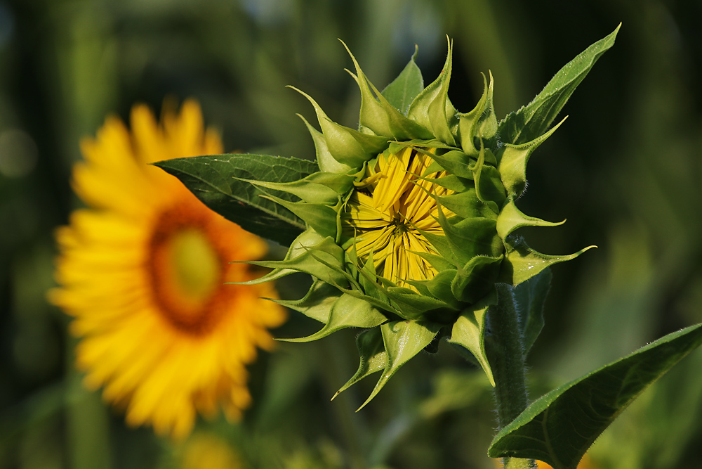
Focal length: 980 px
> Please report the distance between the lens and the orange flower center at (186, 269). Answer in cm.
60 cm
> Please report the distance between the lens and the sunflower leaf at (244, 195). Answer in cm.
32 cm
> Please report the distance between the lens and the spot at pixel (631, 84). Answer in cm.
79 cm
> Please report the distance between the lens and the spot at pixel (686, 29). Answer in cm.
70 cm
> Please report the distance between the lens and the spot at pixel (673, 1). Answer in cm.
70 cm
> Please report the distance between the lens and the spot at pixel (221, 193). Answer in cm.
32 cm
